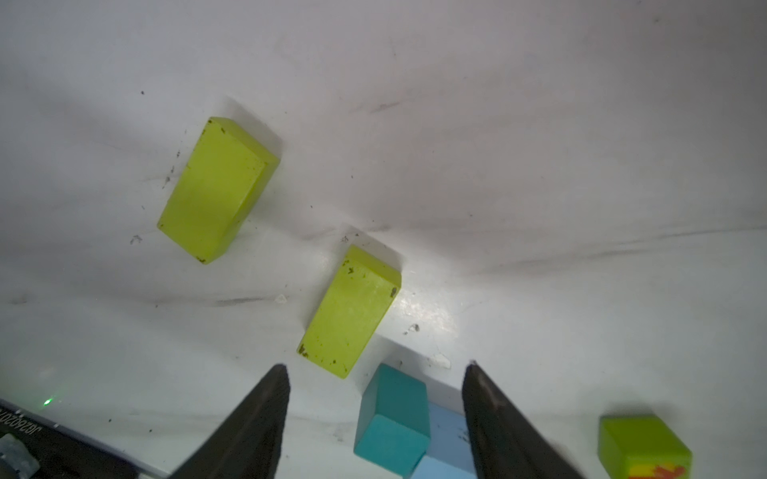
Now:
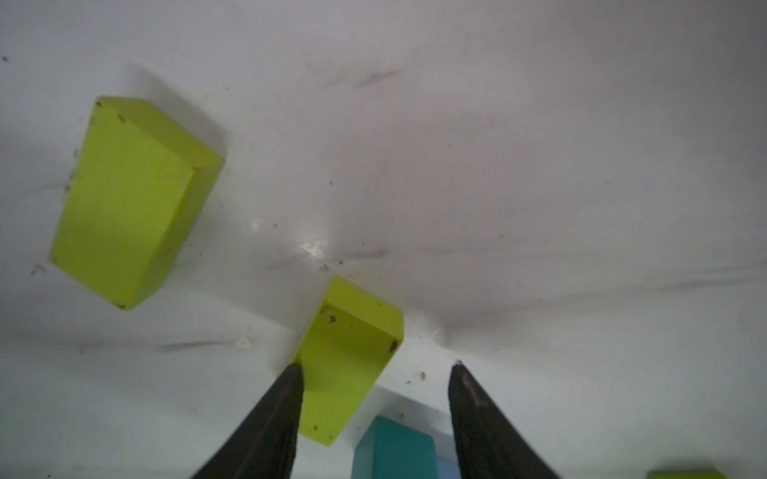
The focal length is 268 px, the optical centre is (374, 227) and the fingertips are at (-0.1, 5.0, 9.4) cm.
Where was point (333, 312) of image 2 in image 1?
[352, 265]
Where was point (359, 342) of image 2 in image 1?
[369, 290]
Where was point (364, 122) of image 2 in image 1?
[375, 135]
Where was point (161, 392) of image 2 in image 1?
[213, 342]
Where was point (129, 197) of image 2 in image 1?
[219, 182]
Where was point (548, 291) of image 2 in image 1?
[507, 256]
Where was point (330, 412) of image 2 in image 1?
[346, 348]
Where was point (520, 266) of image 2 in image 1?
[486, 238]
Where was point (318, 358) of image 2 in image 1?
[339, 303]
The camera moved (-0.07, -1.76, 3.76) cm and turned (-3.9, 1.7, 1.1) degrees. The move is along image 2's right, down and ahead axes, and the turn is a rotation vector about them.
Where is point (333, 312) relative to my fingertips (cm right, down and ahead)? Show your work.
Same point in image 1: (352, 265)
Lens distortion: small
With the camera's turn undone = (352, 265) rotated by (3.9, -1.7, -1.1) degrees = (345, 247)
Shift in y = 247 − 312 = -65 px
Pixels from centre = 247 − 227 = 20 px
Depth = (focal length × move down − pixels from centre × move ahead) ÷ shift = (268 × (-1.76) − 20 × 3.76) ÷ (-65) = (-471.68 − 75.2) ÷ (-65) = -546.88 ÷ (-65) = 8.4 cm
Right of the camera ≈ -1.3 cm
Down from the camera ≈ 2.5 cm
Offset = (right, down, depth) − fingertips = (-1.3, 2.5, 8.4) − (-0.1, 5.0, 9.4) = (-1.2, -2.5, -1.0) cm
Between the fingers? no
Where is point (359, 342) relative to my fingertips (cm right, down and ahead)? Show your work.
Same point in image 1: (369, 290)
Lens distortion: small
With the camera's turn undone = (369, 290) rotated by (3.9, -1.7, -1.1) degrees = (362, 271)
Shift in y = 271 − 342 = -71 px
Pixels from centre = 271 − 227 = 44 px
Depth = (focal length × move down − pixels from centre × move ahead) ÷ shift = (268 × (-1.76) − 44 × 3.76) ÷ (-71) = (-471.68 − 165.44) ÷ (-71) = -637.12 ÷ (-71) = 9.0 cm
Right of the camera ≈ -0.5 cm
Down from the camera ≈ 3.6 cm
Offset = (right, down, depth) − fingertips = (-0.5, 3.6, 9.0) − (-0.1, 5.0, 9.4) = (-0.4, -1.4, -0.4) cm
Between the fingers? maybe
